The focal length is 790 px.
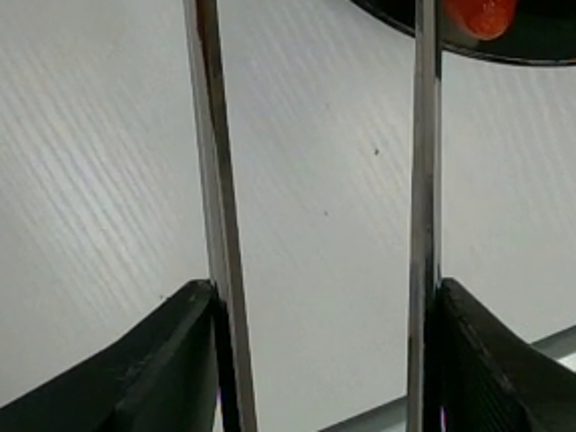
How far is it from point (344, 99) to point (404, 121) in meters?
0.024

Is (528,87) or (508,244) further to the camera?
(508,244)

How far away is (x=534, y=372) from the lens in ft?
0.317

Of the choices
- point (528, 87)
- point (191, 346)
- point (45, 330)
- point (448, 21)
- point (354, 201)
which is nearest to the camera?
point (191, 346)

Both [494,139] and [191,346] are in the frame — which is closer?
[191,346]

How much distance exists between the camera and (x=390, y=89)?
28.9 centimetres

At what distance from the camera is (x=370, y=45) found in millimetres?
284

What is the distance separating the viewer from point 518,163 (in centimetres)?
29.8

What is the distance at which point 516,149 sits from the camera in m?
0.296

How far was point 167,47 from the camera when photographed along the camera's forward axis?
288 mm

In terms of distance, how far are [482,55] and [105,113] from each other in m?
0.141

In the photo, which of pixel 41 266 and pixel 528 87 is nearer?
pixel 528 87

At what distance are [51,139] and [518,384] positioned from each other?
0.811ft

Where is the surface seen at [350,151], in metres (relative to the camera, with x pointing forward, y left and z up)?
(0.300, -0.024, 0.025)

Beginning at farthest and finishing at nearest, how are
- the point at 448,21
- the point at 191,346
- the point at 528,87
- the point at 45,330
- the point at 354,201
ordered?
the point at 45,330 > the point at 354,201 > the point at 528,87 > the point at 448,21 > the point at 191,346

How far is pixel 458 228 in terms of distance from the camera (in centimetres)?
30.9

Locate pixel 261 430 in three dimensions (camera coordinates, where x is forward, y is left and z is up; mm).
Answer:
(351, 11, -95)

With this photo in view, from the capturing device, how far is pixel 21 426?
0.083 metres

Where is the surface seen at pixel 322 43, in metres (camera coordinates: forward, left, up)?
(0.284, -0.013, 0.063)

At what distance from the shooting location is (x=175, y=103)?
0.296m

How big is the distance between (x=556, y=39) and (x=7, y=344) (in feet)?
0.831

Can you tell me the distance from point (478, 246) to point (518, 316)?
0.123 feet

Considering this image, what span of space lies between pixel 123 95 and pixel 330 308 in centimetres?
11.9
